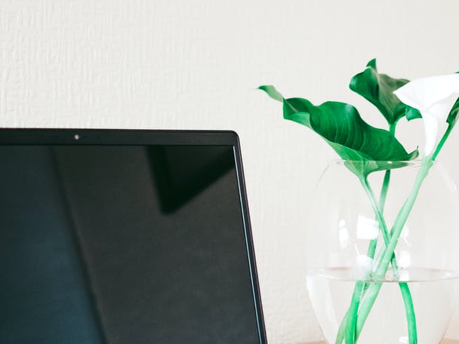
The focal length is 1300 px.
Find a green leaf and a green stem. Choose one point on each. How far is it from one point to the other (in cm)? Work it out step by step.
Green leaf: pixel (342, 130), depth ≈ 113.4 cm
Green stem: pixel (375, 288), depth ≈ 114.2 cm
Gap across the image ≈ 14.2 cm
Depth gap = 114.2 - 113.4 = 0.8 cm
Straight-line distance = √(gap across the image² + depth gap²) = √(14.2² + 0.8²) = 14.2 cm
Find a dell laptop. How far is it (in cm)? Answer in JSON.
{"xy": [94, 290], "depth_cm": 103.2}
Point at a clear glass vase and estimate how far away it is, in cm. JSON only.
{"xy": [384, 262], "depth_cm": 113.9}
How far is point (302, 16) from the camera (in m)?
1.37
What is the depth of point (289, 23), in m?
1.36
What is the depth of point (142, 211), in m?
1.07
